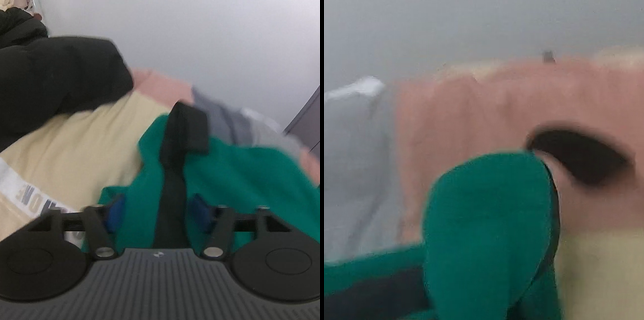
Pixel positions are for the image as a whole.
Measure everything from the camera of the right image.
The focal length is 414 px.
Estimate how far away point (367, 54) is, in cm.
130.5
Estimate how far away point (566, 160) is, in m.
0.216
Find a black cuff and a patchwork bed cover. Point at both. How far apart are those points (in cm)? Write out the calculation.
Black cuff: pixel (581, 160), depth ≈ 21.4 cm
Patchwork bed cover: pixel (520, 113), depth ≈ 24.5 cm
Gap across the image ≈ 4.4 cm
Depth gap = 24.5 - 21.4 = 3.1 cm
Distance = √(gap across the image² + depth gap²) = √(4.4² + 3.1²) = 5.4 cm
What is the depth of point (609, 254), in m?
0.188
